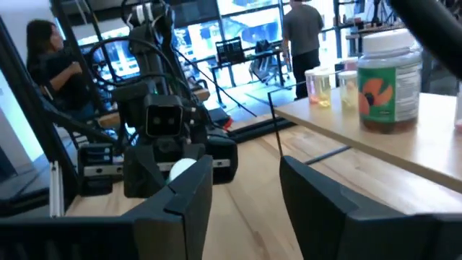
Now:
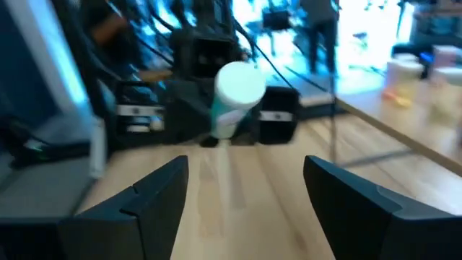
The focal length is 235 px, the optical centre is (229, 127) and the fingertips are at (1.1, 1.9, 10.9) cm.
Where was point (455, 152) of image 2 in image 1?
[362, 135]
